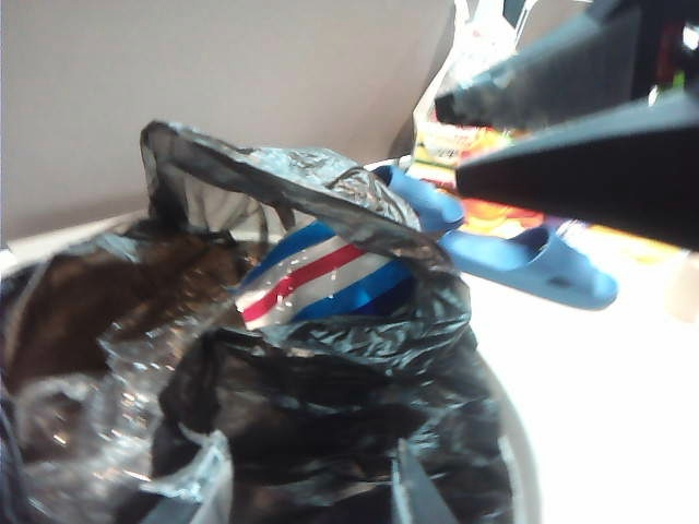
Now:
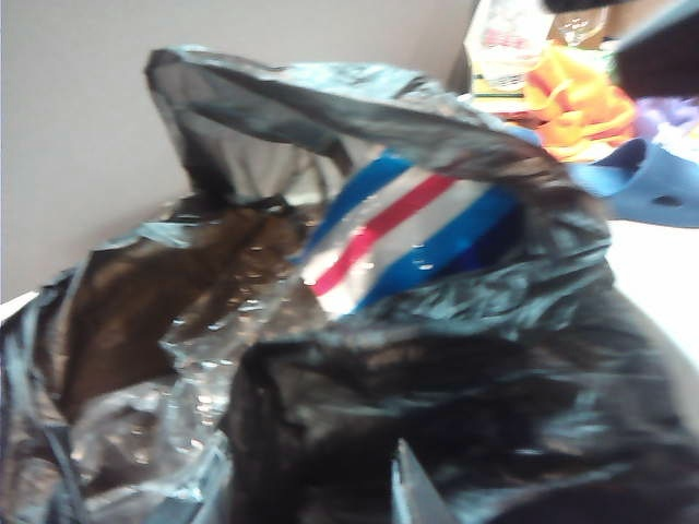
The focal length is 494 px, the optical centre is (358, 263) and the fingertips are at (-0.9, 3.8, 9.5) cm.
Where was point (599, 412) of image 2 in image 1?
[435, 436]
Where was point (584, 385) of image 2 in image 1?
[430, 417]
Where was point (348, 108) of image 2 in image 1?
[296, 191]
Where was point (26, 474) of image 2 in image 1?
out of view
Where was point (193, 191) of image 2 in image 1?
[152, 216]
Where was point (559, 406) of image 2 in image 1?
[410, 428]
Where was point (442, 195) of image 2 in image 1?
[355, 261]
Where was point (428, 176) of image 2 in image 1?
[347, 244]
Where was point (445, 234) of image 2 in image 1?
[352, 288]
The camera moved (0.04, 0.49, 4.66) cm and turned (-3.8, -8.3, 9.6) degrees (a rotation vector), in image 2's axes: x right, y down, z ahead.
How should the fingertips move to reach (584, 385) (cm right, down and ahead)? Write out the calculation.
Same point in image 1: (430, 417)
Lens distortion: small
Corrected for the turn = (430, 417) rotated by (3.8, 8.3, -9.6) degrees = (526, 366)
Disparity in x = 526 - 584 = -58 px
Pixels from centre = 526 - 358 = 168 px
Depth = (focal length * move right - pixels from centre * move ahead) / disparity = (494 * 0.04 - 168 * 4.66) / (-58) = (19.76 - 782.88) / (-58) = -763.12 / (-58) = 13.2 cm
Right of the camera = (x - centre x) * depth / focal length = (584 - 358) * 13.2 / 494 = 6.0 cm
Down from the camera = (y - centre y) * depth / focal length = (385 - 263) * 13.2 / 494 = 3.3 cm
From the fingertips = (right, down, depth) - fingertips = (6.0, 3.3, 13.2) - (-0.9, 3.8, 9.5) = (6.9, -0.5, 3.7) cm
Is that point where the fingertips would close? no
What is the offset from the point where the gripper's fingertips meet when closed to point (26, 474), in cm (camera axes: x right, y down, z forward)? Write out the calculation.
Same point in image 1: out of view, so can't triangulate
Depth: about 13.8 cm
Right of the camera = (x - centre x) * depth / focal length = (26 - 358) * 13.8 / 494 = -9.3 cm
Down from the camera = (y - centre y) * depth / focal length = (474 - 263) * 13.8 / 494 = 5.9 cm
From the fingertips = (right, down, depth) - fingertips = (-9.3, 5.9, 13.8) - (-0.9, 3.8, 9.5) = (-8.4, 2.1, 4.3) cm
Is that point where the fingertips would close? no
